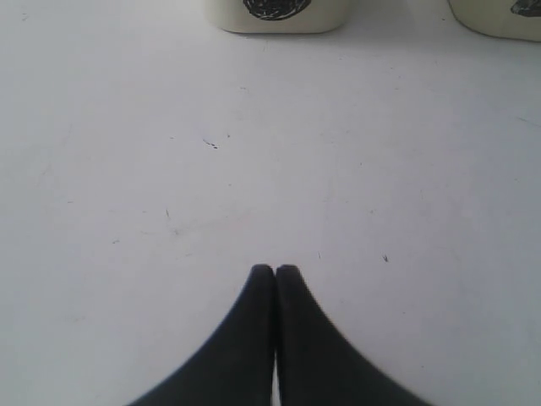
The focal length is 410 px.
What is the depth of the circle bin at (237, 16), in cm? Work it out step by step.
True span ≈ 14.3 cm
Edges: (207, 16), (347, 16)
Span in pixels = 347 - 207 = 140 px
Depth = focal length · true span / span in pixels = 410 · 14.3 / 140 = 41.9 cm
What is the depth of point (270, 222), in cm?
26.5
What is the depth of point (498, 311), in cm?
23.5
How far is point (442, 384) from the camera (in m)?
0.21
